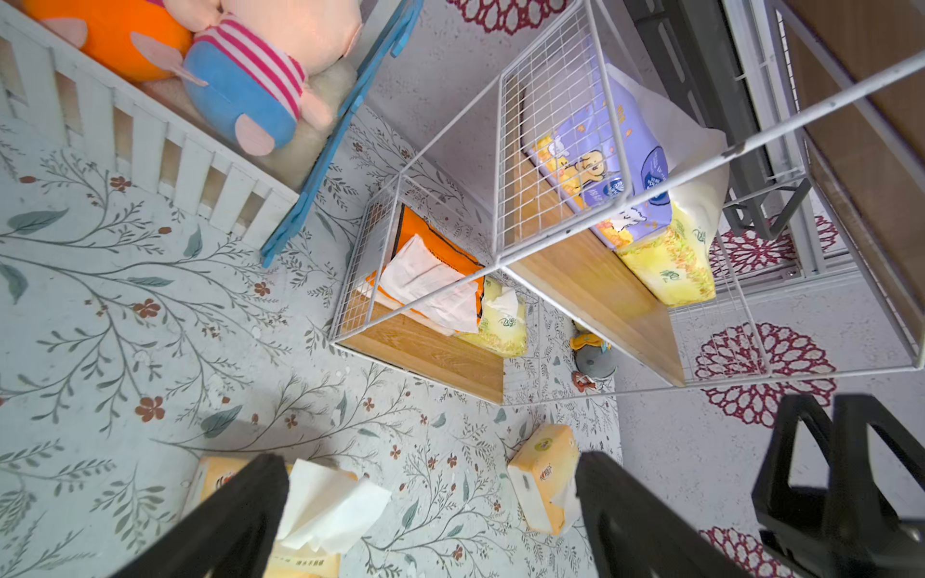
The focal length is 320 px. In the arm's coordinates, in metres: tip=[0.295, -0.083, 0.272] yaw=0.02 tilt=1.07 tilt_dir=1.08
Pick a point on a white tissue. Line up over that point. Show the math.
White tissue: pixel (332, 508)
Where the gripper would land: (235, 446)
Error right in the picture ~ 0.054 m
Error up in the picture ~ -0.039 m
Picture right, in the arm's axes = (cos(yaw), sin(yaw)) = (cos(0.02), sin(0.02)) = (1.000, 0.020)
Picture up, in the arm's axes = (-sin(yaw), cos(yaw)) = (-0.020, 1.000)
Move = error right * picture right + error up * picture up = 0.054 * (1.000, 0.020) + (-0.039) * (-0.020, 1.000) = (0.055, -0.038) m
Target = tip + move = (0.295, -0.083) + (0.055, -0.038) = (0.350, -0.121) m
Length of the move = sqrt(0.055**2 + (-0.038)**2) = 0.067 m
Lined up already (within 0.02 m)? 0.067 >= 0.02, so no
